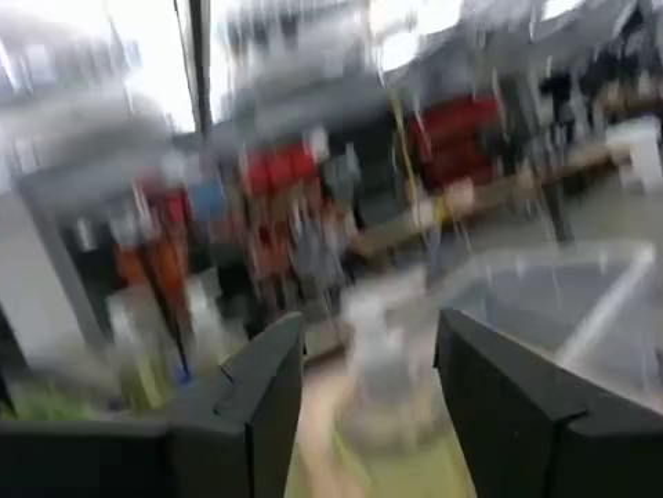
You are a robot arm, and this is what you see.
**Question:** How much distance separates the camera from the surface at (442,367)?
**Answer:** About 99 mm.

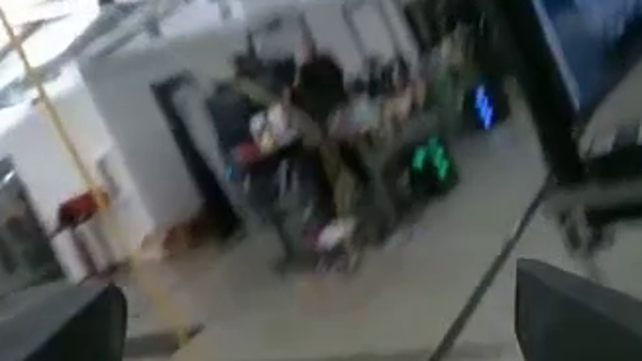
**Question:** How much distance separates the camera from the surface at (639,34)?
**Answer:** About 1123 mm.

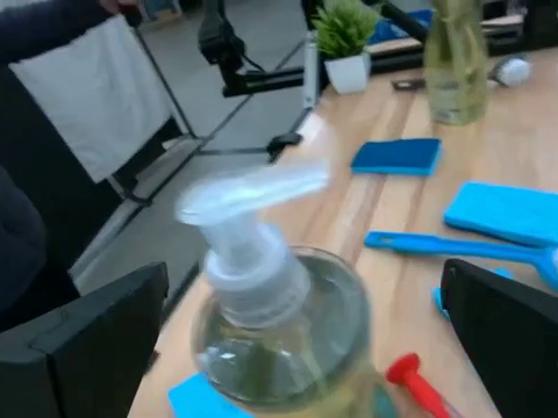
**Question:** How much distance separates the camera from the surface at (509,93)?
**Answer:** About 545 mm.

